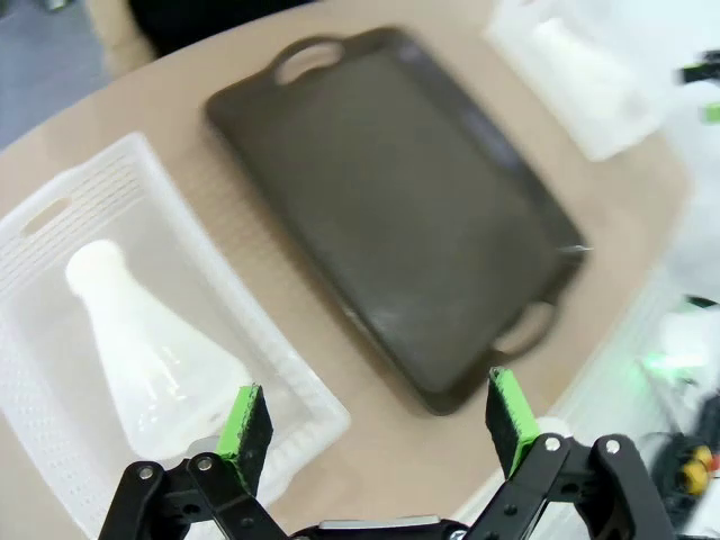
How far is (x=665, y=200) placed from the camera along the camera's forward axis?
1.866ft

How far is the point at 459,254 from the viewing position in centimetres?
41.4

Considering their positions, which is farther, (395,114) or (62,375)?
(395,114)

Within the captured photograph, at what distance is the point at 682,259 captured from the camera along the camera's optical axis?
1.26 m

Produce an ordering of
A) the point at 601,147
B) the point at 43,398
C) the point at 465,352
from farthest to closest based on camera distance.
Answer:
the point at 601,147, the point at 465,352, the point at 43,398

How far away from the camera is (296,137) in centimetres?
40.4

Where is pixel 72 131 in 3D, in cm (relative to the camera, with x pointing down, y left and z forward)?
(-15.8, 31.4, 35.0)

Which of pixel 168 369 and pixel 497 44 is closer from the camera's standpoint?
pixel 168 369

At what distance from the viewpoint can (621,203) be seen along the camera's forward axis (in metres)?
0.52

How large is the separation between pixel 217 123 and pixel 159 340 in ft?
0.73

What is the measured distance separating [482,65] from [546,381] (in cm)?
43.9

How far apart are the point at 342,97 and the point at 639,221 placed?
1.567ft

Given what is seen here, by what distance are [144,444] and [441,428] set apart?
0.873 feet

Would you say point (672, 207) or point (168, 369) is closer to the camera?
point (168, 369)

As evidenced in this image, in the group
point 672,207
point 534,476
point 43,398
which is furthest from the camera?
point 672,207

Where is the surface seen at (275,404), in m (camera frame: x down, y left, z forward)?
(0.109, 0.071, 0.328)

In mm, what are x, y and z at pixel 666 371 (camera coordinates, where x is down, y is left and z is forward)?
(192, -611, 635)

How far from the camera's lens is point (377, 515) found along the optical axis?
0.32 meters

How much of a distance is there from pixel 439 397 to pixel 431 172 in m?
0.24

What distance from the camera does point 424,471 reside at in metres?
0.34

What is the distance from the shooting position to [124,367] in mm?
303

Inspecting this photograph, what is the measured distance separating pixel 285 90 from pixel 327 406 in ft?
1.10

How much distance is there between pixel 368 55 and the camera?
463 mm
